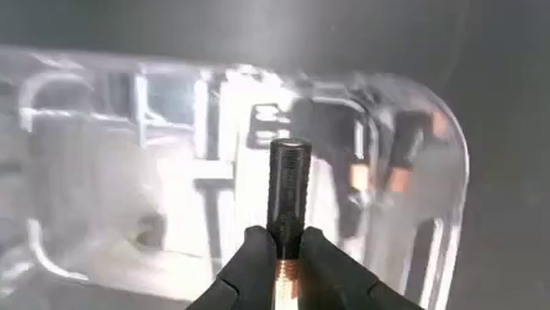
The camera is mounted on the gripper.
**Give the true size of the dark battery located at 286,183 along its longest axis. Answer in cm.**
3.1 cm

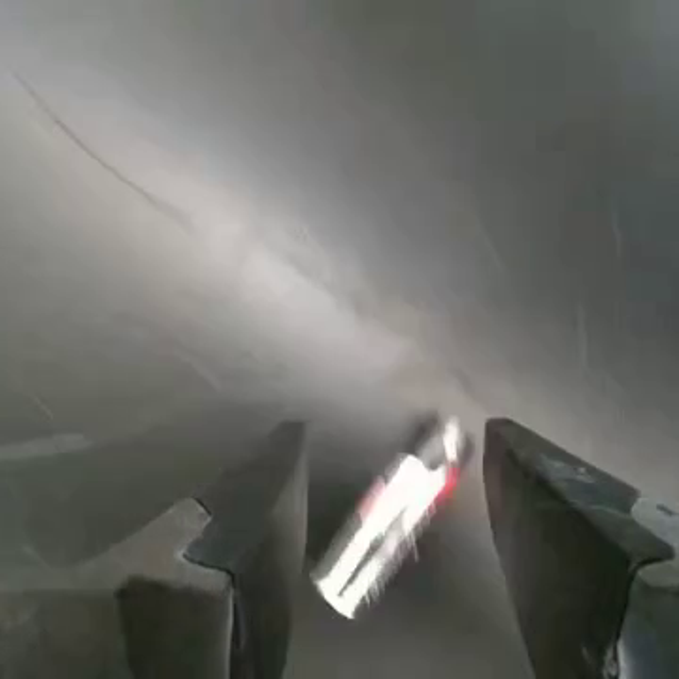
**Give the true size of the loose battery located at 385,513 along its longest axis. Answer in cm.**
5.6 cm

